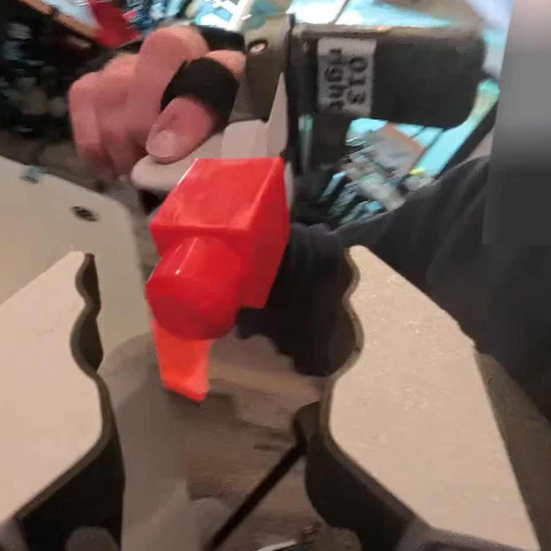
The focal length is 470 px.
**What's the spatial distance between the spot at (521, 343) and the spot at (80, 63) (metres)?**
2.29 meters or so.

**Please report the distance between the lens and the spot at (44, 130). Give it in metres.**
Depth: 2.54 meters.

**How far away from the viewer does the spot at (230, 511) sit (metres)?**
Roughly 1.21 meters.

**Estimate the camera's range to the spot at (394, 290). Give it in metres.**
Around 0.11 meters.

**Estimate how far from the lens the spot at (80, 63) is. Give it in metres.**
Roughly 2.07 meters from the viewpoint.

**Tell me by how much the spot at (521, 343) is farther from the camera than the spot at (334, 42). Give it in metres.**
Close to 0.06 meters.

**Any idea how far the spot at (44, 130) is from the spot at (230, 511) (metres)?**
Close to 2.30 meters.

